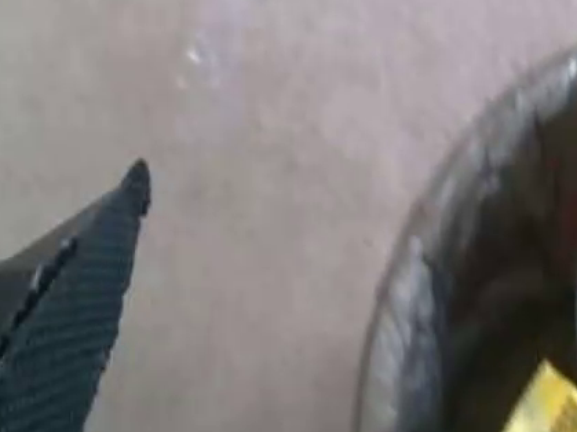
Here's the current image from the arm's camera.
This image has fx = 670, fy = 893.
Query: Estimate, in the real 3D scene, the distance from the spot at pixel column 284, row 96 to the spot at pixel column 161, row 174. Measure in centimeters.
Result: 10.7 centimeters.
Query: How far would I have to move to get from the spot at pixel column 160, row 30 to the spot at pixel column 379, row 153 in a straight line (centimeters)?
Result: 20.6 centimeters.
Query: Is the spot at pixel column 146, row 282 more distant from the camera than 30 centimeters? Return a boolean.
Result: True
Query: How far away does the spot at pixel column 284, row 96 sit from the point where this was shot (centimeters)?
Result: 55.0 centimeters.
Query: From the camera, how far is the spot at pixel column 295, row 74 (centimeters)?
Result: 55.8 centimeters.
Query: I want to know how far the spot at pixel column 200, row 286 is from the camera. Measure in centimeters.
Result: 49.7 centimeters.
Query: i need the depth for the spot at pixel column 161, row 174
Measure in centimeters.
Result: 52.6 centimeters.
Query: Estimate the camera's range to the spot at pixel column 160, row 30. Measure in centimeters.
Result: 58.3 centimeters.
